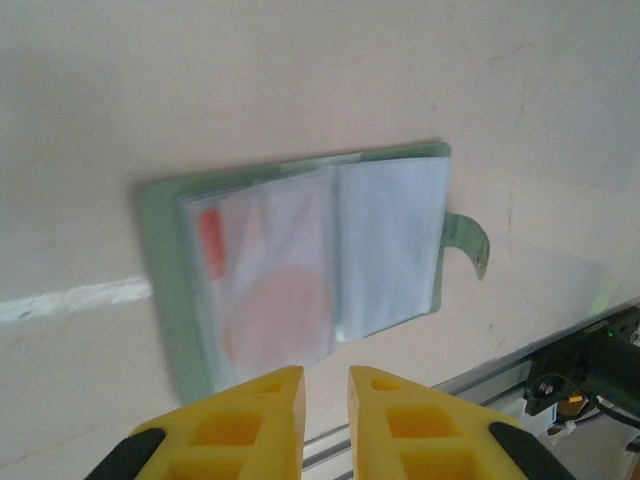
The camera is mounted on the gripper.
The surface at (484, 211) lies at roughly 9.9 in from the camera.
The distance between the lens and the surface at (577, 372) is 15.2 in.
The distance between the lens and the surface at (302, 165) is 6.9 in.
